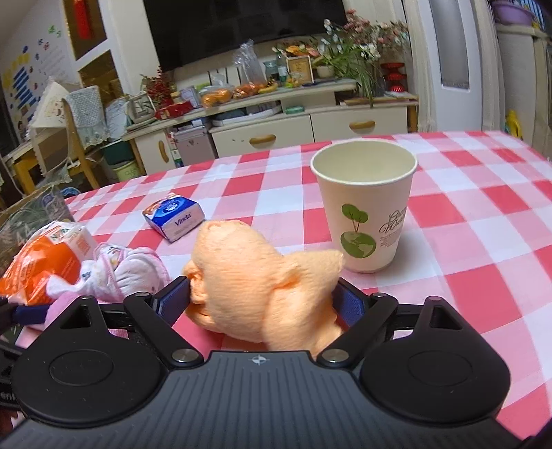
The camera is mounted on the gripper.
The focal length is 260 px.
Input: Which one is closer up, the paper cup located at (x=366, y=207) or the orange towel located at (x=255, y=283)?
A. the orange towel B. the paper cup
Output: A
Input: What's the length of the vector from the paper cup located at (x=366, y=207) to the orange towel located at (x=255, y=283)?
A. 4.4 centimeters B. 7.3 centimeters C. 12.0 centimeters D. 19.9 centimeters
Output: B
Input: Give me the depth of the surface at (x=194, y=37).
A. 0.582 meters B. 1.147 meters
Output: B
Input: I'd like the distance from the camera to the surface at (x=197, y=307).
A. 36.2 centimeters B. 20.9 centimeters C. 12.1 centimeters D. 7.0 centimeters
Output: C
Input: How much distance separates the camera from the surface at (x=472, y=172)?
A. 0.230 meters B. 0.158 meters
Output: A
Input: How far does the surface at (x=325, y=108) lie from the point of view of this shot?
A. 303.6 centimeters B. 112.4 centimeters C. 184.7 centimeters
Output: B
